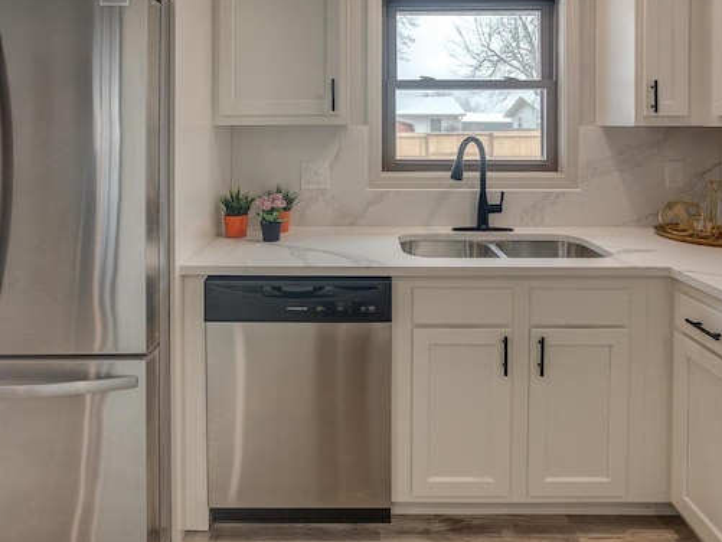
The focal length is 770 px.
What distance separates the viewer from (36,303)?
6.78 feet

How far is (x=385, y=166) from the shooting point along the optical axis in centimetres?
330

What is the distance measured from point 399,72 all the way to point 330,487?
1798mm

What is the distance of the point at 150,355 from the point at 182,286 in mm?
291

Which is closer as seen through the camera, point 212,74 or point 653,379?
point 653,379

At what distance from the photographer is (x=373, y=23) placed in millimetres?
3161

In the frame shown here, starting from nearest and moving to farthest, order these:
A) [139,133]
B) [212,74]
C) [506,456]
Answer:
[139,133] < [506,456] < [212,74]

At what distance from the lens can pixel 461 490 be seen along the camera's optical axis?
244cm

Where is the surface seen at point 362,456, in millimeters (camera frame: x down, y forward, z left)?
(585, 2418, -5)

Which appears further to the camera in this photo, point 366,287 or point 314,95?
point 314,95

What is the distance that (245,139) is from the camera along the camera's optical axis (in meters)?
3.19

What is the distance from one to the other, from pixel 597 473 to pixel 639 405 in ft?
0.83

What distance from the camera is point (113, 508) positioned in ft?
7.07

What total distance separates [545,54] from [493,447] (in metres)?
1.76

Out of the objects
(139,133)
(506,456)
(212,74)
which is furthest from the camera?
(212,74)

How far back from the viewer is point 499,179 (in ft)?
10.6

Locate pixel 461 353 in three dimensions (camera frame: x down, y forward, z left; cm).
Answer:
(26, 240, -32)

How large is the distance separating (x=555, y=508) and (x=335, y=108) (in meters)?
1.61

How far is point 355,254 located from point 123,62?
0.94 meters

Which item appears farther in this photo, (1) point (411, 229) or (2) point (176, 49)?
(1) point (411, 229)

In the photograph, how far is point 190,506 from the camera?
7.99 feet

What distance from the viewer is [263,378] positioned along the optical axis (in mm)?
2387

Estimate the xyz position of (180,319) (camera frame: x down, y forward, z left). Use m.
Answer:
(0.15, 2.38, 0.55)
